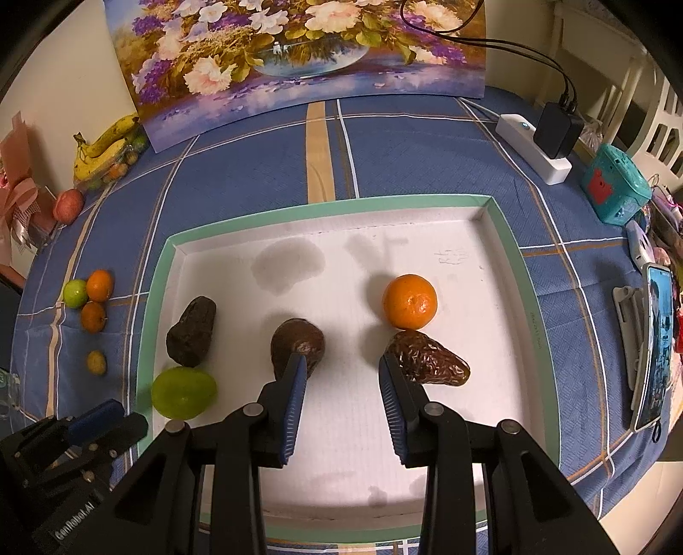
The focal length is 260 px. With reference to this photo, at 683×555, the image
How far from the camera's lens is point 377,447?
0.472 feet

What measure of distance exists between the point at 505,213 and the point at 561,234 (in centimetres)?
7.1

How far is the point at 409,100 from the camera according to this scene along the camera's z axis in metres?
0.302

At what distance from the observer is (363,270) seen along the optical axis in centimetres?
19.5

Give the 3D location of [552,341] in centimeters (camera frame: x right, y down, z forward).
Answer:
(16.9, 3.9, 15.5)

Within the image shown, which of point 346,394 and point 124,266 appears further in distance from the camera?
point 124,266

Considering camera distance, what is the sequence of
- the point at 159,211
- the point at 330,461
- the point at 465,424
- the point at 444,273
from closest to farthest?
1. the point at 465,424
2. the point at 330,461
3. the point at 444,273
4. the point at 159,211

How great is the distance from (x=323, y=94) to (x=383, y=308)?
344 mm

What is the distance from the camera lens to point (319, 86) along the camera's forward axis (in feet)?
0.980

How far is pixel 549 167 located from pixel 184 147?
0.520 metres

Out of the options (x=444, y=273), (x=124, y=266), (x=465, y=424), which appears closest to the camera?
(x=465, y=424)

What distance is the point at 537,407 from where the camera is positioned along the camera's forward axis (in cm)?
13.0

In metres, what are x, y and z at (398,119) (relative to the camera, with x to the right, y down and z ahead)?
(0.075, -0.222, 0.275)

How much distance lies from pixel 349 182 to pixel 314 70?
0.746 ft

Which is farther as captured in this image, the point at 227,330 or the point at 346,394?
the point at 227,330

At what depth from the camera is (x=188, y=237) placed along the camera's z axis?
7.91 inches

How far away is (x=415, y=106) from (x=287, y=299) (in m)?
0.322

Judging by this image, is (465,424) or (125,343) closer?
(465,424)

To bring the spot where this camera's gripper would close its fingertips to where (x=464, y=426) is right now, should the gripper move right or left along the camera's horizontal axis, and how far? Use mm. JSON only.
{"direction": "right", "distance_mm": 36}

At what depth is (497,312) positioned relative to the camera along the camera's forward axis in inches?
6.67

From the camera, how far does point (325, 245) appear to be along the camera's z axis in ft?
0.679

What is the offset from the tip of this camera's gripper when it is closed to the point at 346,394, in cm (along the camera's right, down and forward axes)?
(0.3, 2.9, 3.1)

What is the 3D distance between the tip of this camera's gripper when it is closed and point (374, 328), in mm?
53

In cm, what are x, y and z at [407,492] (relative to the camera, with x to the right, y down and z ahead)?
(4.3, 12.9, 12.8)

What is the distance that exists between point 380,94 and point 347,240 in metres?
0.287

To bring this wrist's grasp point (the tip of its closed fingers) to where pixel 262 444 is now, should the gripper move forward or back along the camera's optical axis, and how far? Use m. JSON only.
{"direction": "back", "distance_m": 0.064}

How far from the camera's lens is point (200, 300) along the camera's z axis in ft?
0.584
